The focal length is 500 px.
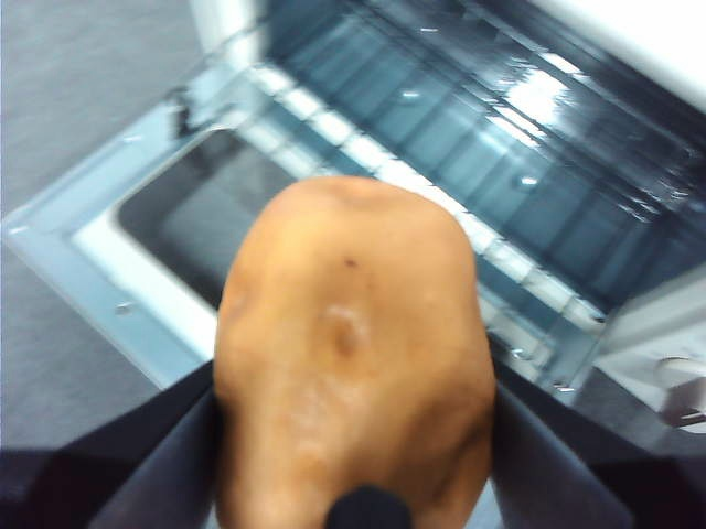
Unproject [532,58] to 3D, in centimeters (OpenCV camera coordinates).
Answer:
(10.6, -12.8, 31.2)

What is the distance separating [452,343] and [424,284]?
0.039ft

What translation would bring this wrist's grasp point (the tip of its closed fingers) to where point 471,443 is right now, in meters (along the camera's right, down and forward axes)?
(0.021, 0.009, -0.038)

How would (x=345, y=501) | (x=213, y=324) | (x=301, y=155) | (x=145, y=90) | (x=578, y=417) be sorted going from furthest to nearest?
(x=145, y=90)
(x=301, y=155)
(x=213, y=324)
(x=578, y=417)
(x=345, y=501)

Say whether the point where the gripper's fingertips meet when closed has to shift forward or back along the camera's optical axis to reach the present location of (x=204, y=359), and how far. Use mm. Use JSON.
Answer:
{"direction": "forward", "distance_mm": 115}

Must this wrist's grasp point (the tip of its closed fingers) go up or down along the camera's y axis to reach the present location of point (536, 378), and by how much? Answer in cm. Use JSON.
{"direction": "down", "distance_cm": 3.5}

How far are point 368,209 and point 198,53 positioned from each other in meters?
0.33

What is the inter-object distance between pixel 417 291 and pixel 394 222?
0.01 meters

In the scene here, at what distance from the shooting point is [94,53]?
0.36 m

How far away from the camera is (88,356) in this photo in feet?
0.95

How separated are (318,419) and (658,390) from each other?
0.745ft

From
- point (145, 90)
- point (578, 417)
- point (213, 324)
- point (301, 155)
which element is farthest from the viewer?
point (145, 90)

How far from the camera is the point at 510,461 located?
105 mm

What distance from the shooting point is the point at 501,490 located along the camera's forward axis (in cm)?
11.1

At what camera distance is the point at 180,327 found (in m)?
0.25

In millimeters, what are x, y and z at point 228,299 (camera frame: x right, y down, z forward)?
(-27, 7, 100)

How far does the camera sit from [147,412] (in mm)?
91

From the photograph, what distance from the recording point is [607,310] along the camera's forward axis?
262 millimetres

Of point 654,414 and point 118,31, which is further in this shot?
point 118,31

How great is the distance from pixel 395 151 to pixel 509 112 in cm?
7.8

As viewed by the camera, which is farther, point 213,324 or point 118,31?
point 118,31

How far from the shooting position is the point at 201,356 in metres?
0.25

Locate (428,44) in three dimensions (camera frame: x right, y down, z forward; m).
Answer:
(0.044, -0.143, 0.327)

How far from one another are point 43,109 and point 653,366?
0.40m

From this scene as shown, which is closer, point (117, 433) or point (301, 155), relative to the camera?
point (117, 433)

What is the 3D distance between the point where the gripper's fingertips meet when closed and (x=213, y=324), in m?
0.14

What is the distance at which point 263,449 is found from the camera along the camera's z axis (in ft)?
0.27
